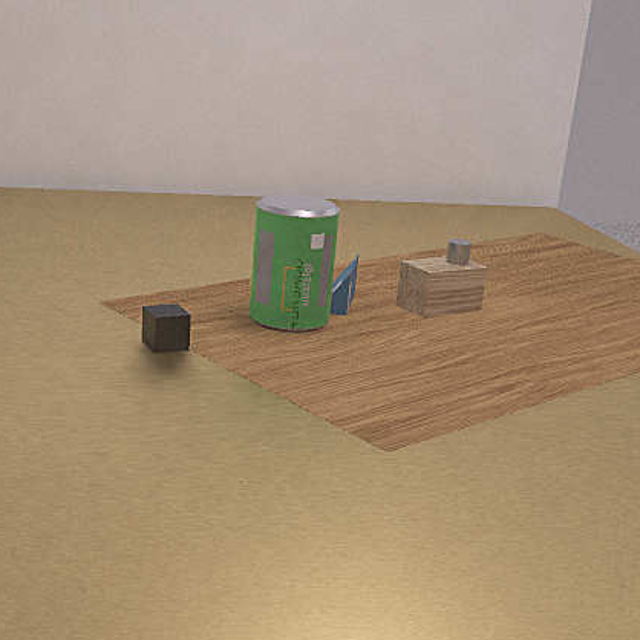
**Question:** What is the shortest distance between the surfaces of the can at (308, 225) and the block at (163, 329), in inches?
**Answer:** ~3.2 in.

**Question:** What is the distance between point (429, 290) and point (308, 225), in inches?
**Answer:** ~6.3 in.

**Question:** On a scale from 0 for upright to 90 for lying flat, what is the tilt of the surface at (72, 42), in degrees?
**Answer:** ~0 deg.

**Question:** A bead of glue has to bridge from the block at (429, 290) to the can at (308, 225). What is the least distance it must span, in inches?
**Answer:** ~3.7 in.

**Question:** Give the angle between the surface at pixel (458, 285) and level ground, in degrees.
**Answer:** ~90 deg.

